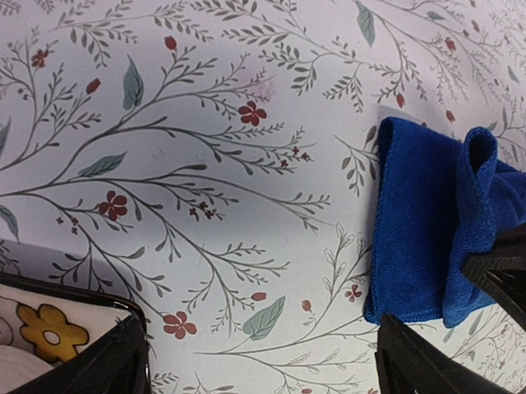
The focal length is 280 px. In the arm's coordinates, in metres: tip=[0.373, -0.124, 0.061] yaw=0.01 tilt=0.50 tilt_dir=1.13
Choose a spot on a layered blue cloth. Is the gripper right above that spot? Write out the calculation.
Layered blue cloth: at (448, 196)
Where the gripper would land: (237, 285)
Gap right in the picture ≈ 0.146 m
Gap up in the picture ≈ 0.049 m
Picture right, in the arm's axes = (cos(yaw), sin(yaw)) = (cos(0.01), sin(0.01)) = (1.000, 0.010)
Picture up, in the arm's axes = (-sin(yaw), cos(yaw)) = (-0.010, 1.000)
Move = gap right * picture right + gap up * picture up = 0.146 * (1.000, 0.010) + 0.049 * (-0.010, 1.000) = (0.146, 0.050) m
New position = tip + move = (0.373, -0.124) + (0.146, 0.050) = (0.519, -0.074) m
Length of the move = sqrt(0.146^2 + 0.050^2) = 0.154 m
Lined up (within 0.02 m)? 0.154 >= 0.02, so no
